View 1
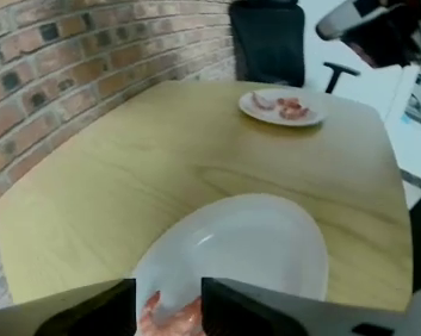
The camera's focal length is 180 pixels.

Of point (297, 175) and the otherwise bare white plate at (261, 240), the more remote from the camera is point (297, 175).
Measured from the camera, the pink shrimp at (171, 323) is 97 millimeters away.
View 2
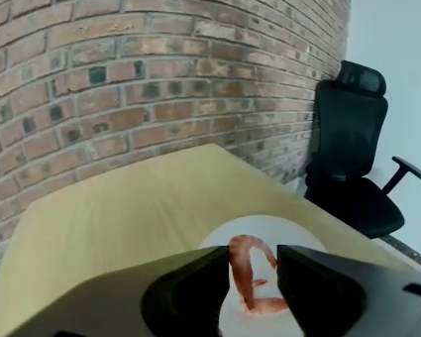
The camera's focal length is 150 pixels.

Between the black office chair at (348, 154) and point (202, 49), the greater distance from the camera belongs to the black office chair at (348, 154).
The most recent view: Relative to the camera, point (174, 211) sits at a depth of 245 millimeters.
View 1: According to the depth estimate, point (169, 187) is 206 millimeters from the camera.
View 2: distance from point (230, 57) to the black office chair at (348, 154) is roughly 866 millimeters
